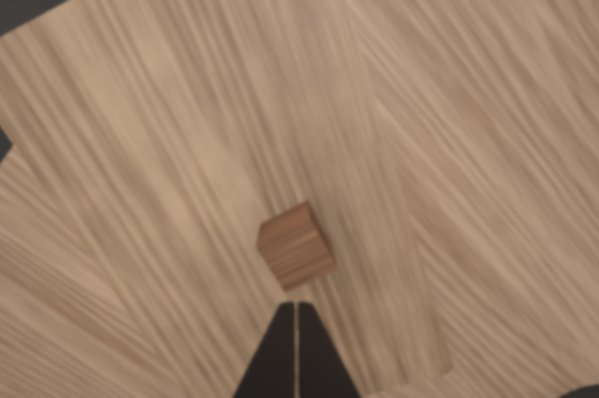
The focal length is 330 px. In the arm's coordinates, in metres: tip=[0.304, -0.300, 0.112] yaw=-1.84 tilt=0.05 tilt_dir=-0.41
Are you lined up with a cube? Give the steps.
Cube: pixel (295, 247)
Spot straight below the gripper: (294, 195)
Error right in the image ≈ 0.000 m
Error up in the image ≈ -0.020 m
Image right, in the arm's axes = (cos(yaw), sin(yaw)) = (cos(-1.84), sin(-1.84)) = (-0.266, -0.964)
Image up, in the arm's axes = (-sin(yaw), cos(yaw)) = (0.964, -0.266)
Move = error right × image right + error up × image up = 0.000 × (-0.266, -0.964) + (-0.020) × (0.964, -0.266) = (-0.019, 0.005) m
New position = tip + move = (0.304, -0.300) + (-0.019, 0.005) = (0.285, -0.295) m
Distance to move = √((-0.019)² + 0.005²) = 0.01965 m
Lined up (within 0.02 m)? 0.01965 < 0.02, so yes
